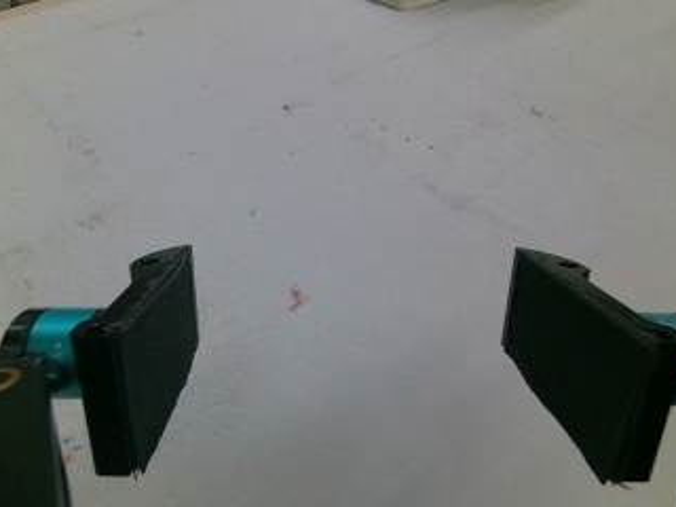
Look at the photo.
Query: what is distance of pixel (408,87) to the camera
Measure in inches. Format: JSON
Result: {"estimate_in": 11.5}
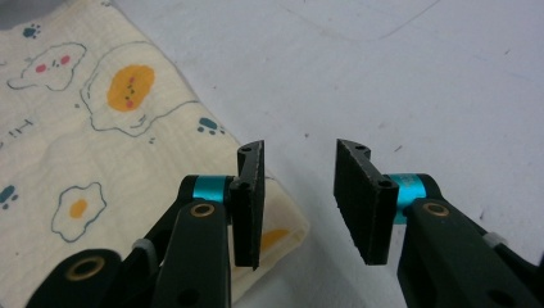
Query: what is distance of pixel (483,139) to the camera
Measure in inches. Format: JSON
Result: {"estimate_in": 5.0}
